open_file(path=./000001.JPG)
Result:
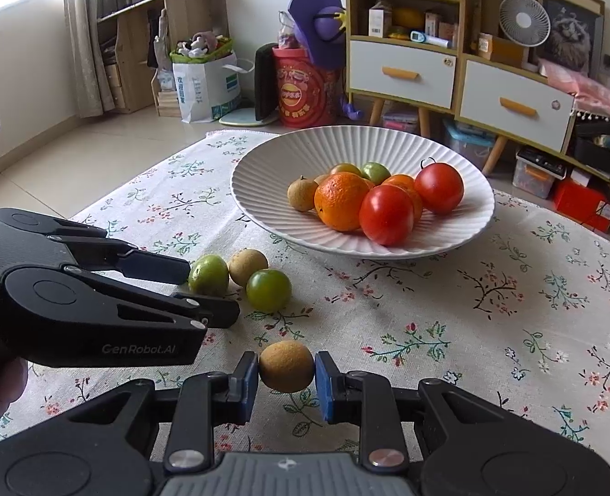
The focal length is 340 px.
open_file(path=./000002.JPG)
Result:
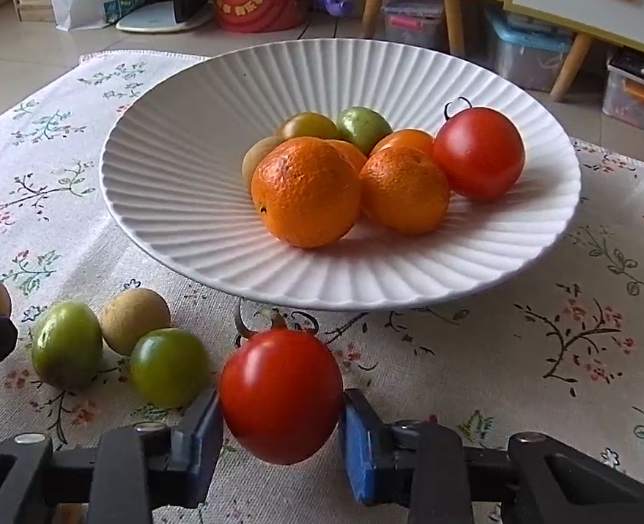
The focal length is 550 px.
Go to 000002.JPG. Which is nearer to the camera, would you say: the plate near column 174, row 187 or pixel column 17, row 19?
plate near column 174, row 187
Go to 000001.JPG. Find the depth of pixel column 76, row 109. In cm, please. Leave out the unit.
172.9
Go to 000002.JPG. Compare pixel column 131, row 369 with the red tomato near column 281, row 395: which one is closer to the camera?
red tomato near column 281, row 395
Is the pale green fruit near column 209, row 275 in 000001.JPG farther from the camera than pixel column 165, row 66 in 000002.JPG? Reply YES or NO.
NO
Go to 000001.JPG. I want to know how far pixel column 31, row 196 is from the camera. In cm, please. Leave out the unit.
105.8
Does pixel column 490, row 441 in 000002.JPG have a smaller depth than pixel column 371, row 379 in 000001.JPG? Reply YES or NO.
NO
